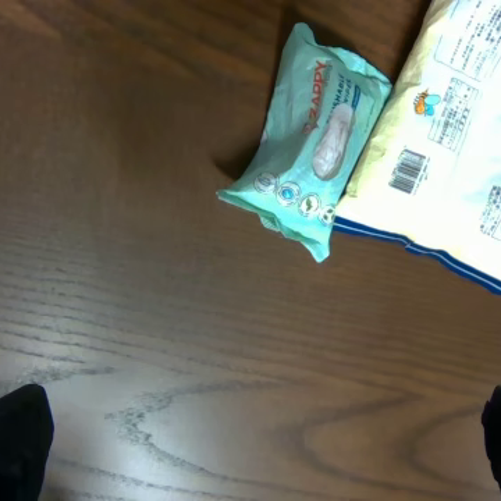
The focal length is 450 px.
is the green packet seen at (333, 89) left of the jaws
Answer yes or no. no
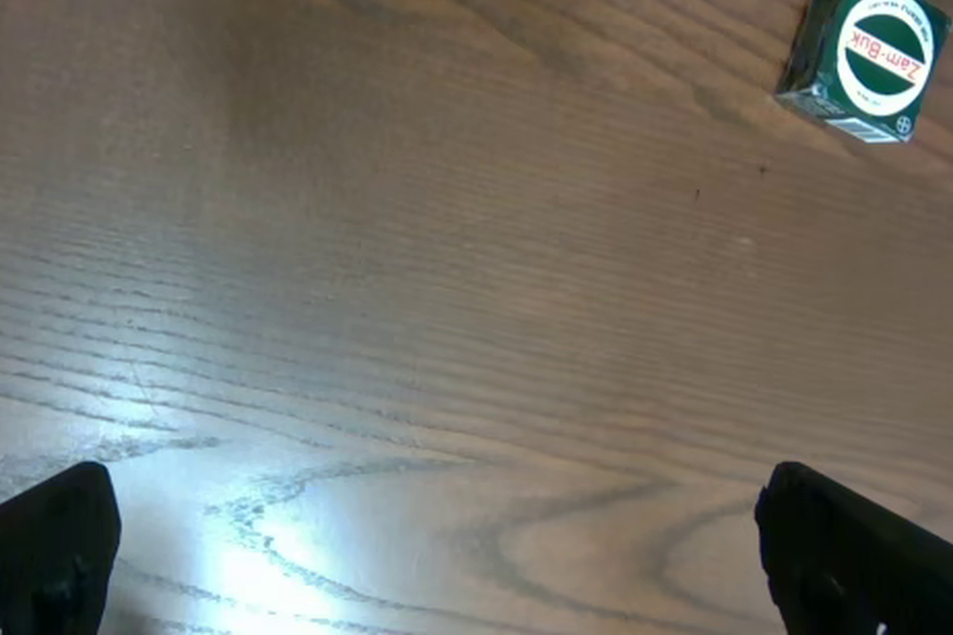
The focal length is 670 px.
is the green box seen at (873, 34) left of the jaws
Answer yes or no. no
